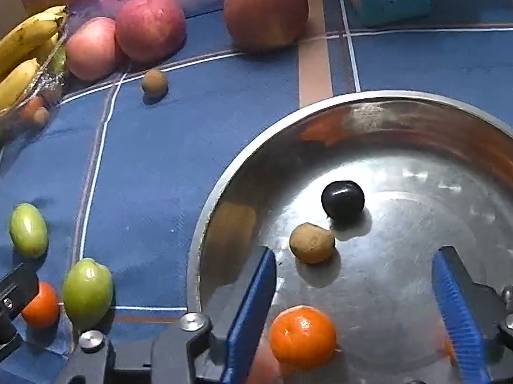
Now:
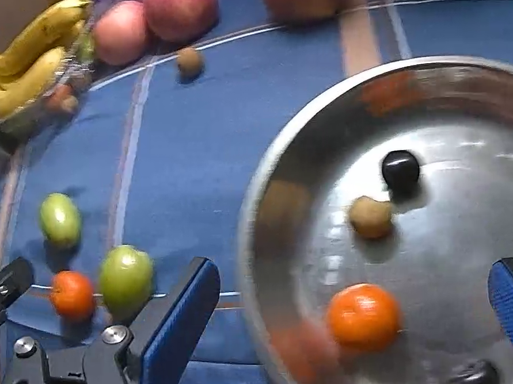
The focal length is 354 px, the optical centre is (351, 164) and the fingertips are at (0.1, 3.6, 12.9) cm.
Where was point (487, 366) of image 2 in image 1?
out of view
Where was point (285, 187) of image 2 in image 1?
[235, 211]
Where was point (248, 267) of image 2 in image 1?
[197, 285]
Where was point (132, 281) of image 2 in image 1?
[93, 293]
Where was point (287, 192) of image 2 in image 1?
[237, 216]
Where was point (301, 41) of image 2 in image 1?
[260, 68]
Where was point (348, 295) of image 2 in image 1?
[288, 315]
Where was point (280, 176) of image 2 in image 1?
[230, 200]
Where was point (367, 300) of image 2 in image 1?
[305, 321]
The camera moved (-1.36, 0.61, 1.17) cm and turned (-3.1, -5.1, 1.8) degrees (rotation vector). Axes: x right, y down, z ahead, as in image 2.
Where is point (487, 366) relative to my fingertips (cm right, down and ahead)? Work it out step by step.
Same point in image 1: out of view, so can't triangulate
Depth by eye: about 14.4 cm
Right of the camera: about 6.7 cm
Down from the camera: about 10.0 cm
Offset = (right, down, depth) - fingertips = (6.7, 10.0, 14.4) - (0.1, 3.6, 12.9) = (6.6, 6.4, 1.5) cm
Between the fingers? no
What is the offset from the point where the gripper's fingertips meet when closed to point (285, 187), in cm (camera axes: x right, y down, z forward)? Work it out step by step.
Same point in image 1: (235, 211)
Lens distortion: too large to triangulate
Depth by eye: about 19.9 cm
Right of the camera = (x - centre x) * depth / focal length = (285 - 351) * 19.9 / 354 = -3.7 cm
Down from the camera = (y - centre y) * depth / focal length = (187 - 164) * 19.9 / 354 = 1.3 cm
Offset = (right, down, depth) - fingertips = (-3.7, 1.3, 19.9) - (0.1, 3.6, 12.9) = (-3.8, -2.3, 7.0) cm
Between the fingers? no
